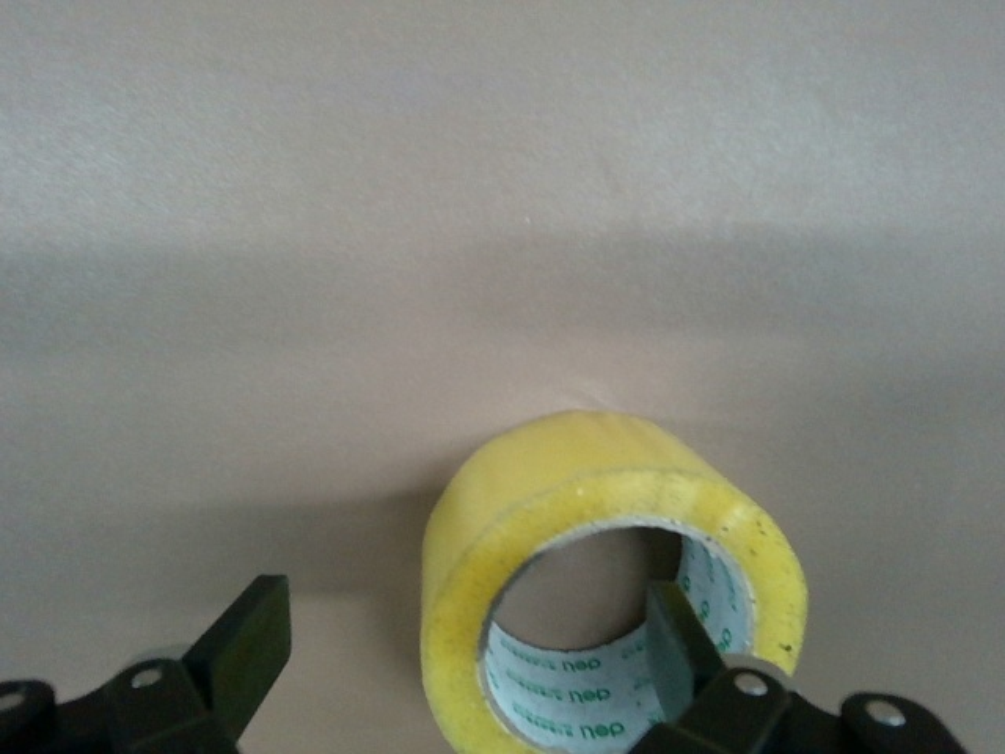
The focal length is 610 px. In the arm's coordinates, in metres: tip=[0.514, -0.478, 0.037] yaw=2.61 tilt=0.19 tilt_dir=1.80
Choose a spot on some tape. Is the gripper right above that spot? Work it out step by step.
Tape: at (573, 475)
Going straight down, the gripper lands at: (469, 614)
Error right in the image: about 0.027 m
Error up in the image: about 0.041 m
Image right, in the arm's axes = (cos(yaw), sin(yaw)) = (cos(2.61), sin(2.61)) = (-0.862, 0.507)
Image up, in the arm's axes = (-sin(yaw), cos(yaw)) = (-0.507, -0.862)
Move = error right * image right + error up * image up = 0.027 * (-0.862, 0.507) + 0.041 * (-0.507, -0.862) = (-0.044, -0.022) m
New position = tip + move = (0.514, -0.478) + (-0.044, -0.022) = (0.470, -0.500) m
Length of the move = sqrt((-0.044)^2 + (-0.022)^2) = 0.049 m
Lined up (within 0.02 m)? 0.049 >= 0.02, so no
